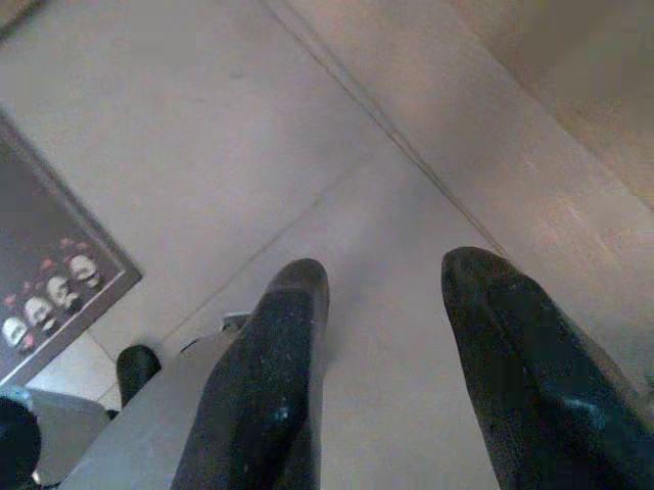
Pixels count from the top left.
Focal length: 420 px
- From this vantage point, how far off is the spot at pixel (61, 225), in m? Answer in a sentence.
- From the lens, the spot at pixel (61, 225) is about 0.657 m away.
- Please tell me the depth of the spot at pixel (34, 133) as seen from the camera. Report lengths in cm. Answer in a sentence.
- The spot at pixel (34, 133) sits 66.6 cm from the camera.
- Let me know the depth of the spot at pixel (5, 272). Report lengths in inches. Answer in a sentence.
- In camera coordinates, the spot at pixel (5, 272) has a depth of 25.8 in.
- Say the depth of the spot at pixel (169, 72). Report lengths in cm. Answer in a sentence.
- The distance between the lens and the spot at pixel (169, 72) is 66.4 cm.
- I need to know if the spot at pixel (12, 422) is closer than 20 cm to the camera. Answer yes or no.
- No.
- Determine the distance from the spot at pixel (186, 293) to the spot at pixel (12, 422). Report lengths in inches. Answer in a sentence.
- A string stretched from the spot at pixel (186, 293) to the spot at pixel (12, 422) would measure 13.6 in.
